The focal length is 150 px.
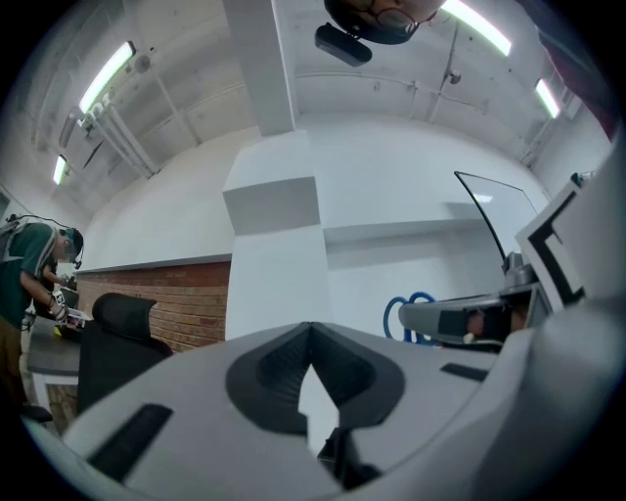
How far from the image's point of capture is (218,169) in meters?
1.048

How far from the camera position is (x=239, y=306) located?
0.501 m

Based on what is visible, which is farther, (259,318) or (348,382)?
(259,318)

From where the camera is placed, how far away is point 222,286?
735mm

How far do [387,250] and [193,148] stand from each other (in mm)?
2547

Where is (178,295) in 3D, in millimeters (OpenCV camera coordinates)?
(-860, 293, 734)

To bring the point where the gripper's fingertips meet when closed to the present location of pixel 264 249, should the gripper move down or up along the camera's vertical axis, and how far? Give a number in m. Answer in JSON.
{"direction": "up", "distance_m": 0.056}

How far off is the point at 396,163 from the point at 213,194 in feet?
4.228

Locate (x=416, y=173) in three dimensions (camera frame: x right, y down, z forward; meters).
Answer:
(0.690, -0.505, 0.795)

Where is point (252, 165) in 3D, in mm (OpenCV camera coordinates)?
(-284, -402, 623)

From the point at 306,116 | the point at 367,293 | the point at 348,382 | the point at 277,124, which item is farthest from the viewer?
the point at 306,116

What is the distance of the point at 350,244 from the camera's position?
772mm

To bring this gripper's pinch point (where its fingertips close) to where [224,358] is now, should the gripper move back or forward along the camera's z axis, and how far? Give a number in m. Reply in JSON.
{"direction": "back", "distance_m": 0.057}

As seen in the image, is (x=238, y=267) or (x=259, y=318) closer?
(x=259, y=318)

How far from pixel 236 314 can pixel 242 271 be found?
0.171m

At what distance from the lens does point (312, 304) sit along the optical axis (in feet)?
1.589

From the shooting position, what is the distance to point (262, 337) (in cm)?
7.9

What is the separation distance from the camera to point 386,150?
36.42 inches

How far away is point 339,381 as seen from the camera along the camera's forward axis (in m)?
0.072

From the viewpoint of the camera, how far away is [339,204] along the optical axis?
27.47 inches

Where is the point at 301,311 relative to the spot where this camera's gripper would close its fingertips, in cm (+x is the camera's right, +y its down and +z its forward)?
(-4.3, 15.8, 36.8)

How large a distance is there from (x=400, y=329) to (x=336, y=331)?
68.8cm

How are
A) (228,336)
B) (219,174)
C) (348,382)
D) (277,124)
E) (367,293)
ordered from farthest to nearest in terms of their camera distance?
(219,174) → (277,124) → (367,293) → (228,336) → (348,382)

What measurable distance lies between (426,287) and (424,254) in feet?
0.605

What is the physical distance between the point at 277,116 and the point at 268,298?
3.238 ft

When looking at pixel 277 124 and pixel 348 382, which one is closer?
pixel 348 382

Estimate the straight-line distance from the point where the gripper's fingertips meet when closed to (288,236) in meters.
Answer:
0.526
